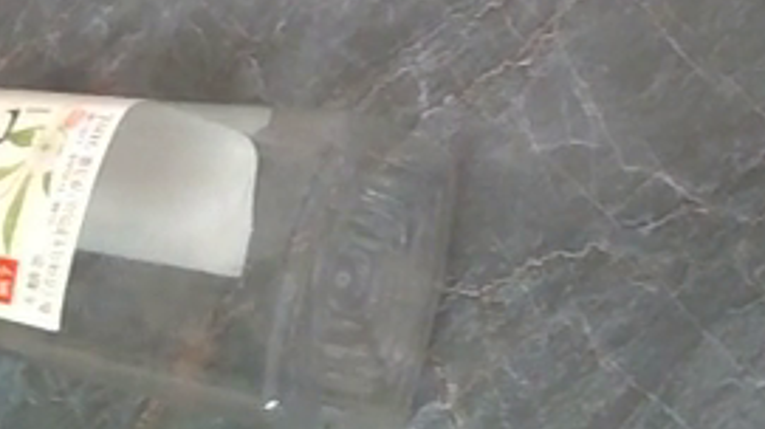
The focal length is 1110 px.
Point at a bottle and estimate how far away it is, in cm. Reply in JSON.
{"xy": [224, 258], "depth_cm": 23.1}
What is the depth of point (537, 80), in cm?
26.4
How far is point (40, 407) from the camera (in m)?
0.321
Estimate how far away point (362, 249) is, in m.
0.233
